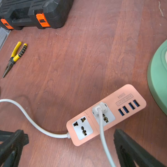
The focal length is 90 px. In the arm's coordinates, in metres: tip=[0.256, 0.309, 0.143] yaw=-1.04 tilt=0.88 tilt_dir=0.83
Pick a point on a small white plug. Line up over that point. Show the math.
Small white plug: at (100, 106)
Going straight down, the gripper lands at: (88, 128)
Gap right in the image ≈ 0.028 m
Gap up in the image ≈ 0.037 m
Image right, in the arm's axes = (cos(yaw), sin(yaw)) = (cos(-1.04), sin(-1.04)) = (0.506, -0.862)
Image up, in the arm's axes = (-sin(yaw), cos(yaw)) = (0.862, 0.506)
Move = gap right · image right + gap up · image up = 0.028 · (0.506, -0.862) + 0.037 · (0.862, 0.506) = (0.046, -0.005) m
Goal = tip + move = (0.256, 0.309) + (0.046, -0.005) = (0.302, 0.304) m
Distance to move = √(0.046² + (-0.005)²) = 0.046 m
Lined up before moving (within 0.02 m)? 0.046 ≥ 0.02, so no
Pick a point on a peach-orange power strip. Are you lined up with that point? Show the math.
Peach-orange power strip: at (107, 114)
Going straight down, the gripper lands at: (88, 128)
Gap right in the image ≈ 0.038 m
Gap up in the image ≈ 0.025 m
Image right, in the arm's axes = (cos(yaw), sin(yaw)) = (cos(-1.04), sin(-1.04)) = (0.506, -0.862)
Image up, in the arm's axes = (-sin(yaw), cos(yaw)) = (0.862, 0.506)
Move = gap right · image right + gap up · image up = 0.038 · (0.506, -0.862) + 0.025 · (0.862, 0.506) = (0.041, -0.020) m
Goal = tip + move = (0.256, 0.309) + (0.041, -0.020) = (0.297, 0.289) m
Distance to move = √(0.041² + (-0.020)²) = 0.046 m
Lined up (within 0.02 m)? 0.046 ≥ 0.02, so no
